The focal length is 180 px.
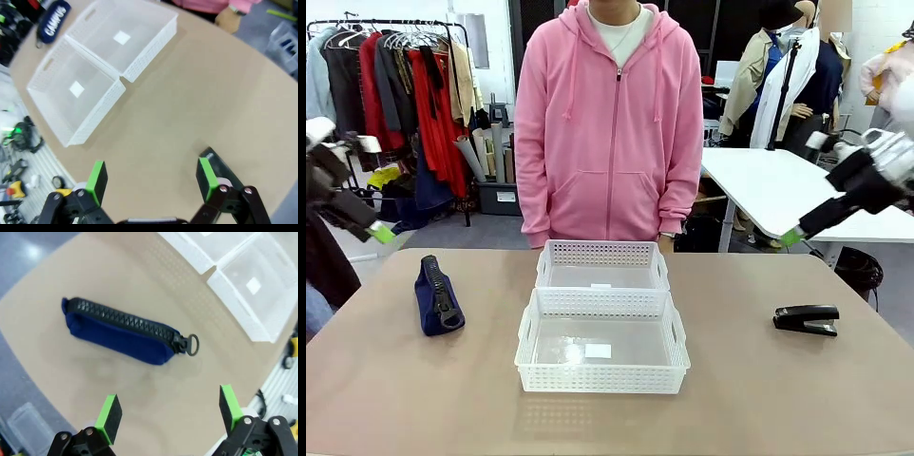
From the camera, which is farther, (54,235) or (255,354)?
(54,235)

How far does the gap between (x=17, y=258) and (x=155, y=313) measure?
157.8 centimetres

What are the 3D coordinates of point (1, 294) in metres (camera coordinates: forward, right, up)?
(1.130, -1.237, 0.409)

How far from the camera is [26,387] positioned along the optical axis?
1111 mm

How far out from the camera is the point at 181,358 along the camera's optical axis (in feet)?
1.246

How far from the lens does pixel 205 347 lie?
0.392m

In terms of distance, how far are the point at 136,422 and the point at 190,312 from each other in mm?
261

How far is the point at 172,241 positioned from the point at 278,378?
62.8 centimetres

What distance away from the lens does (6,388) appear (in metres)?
1.076

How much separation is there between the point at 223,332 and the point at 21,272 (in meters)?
1.569

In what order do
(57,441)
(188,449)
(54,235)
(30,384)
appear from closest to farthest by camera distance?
1. (57,441)
2. (188,449)
3. (30,384)
4. (54,235)

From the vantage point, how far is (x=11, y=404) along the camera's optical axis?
3.508ft

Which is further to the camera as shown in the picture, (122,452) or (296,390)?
(296,390)

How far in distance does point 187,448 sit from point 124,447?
0.143 meters

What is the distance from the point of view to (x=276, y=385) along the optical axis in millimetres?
586

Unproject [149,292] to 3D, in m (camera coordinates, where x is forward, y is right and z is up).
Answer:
(0.381, 0.000, 0.109)

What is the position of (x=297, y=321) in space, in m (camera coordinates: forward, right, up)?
(0.627, 0.673, 0.103)

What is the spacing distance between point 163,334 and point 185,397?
0.170m

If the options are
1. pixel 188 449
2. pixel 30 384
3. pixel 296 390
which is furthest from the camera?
pixel 30 384

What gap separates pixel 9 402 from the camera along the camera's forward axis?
106.8cm

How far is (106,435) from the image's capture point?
10.3cm

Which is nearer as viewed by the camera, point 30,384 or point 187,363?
point 187,363

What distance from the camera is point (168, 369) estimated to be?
0.372 metres
